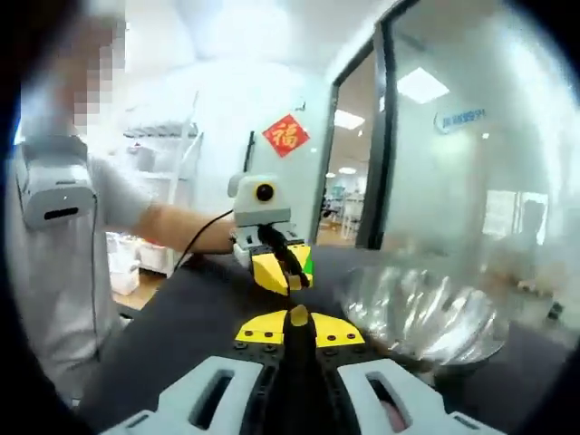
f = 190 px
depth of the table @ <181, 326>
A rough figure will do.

0.17m

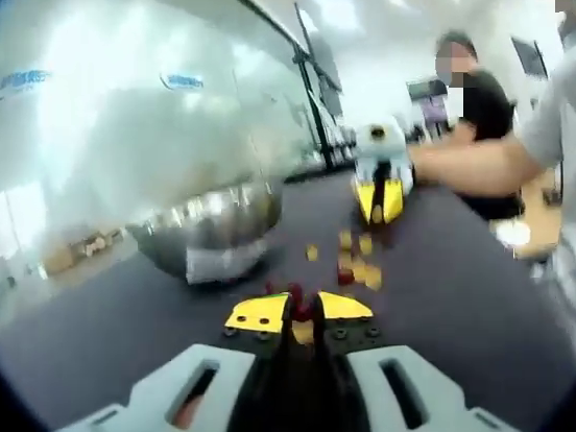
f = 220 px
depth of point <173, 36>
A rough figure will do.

0.61m

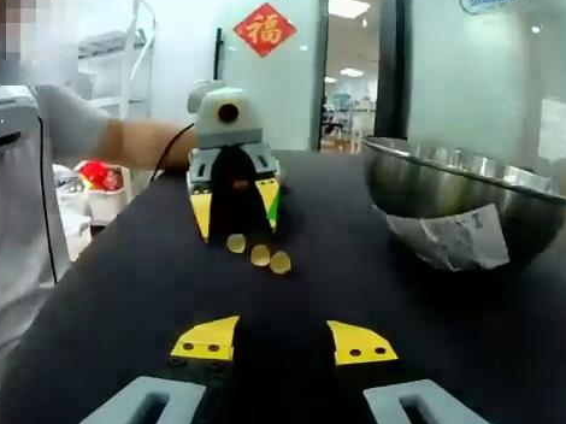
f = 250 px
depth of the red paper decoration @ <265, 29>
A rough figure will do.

1.50m

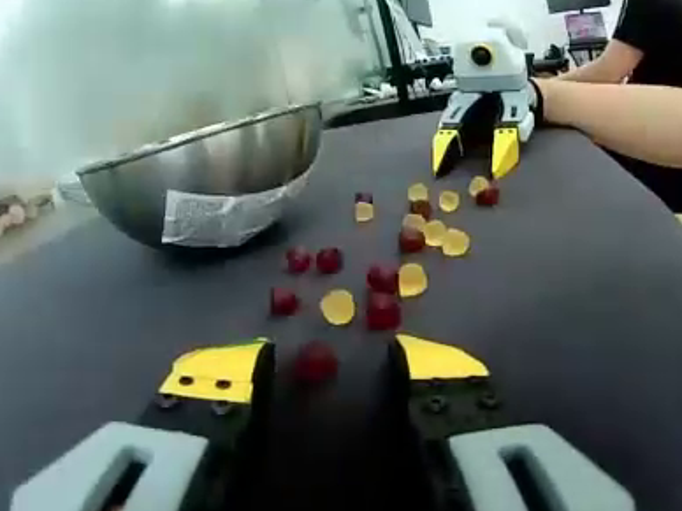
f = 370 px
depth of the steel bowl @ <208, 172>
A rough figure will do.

0.20m

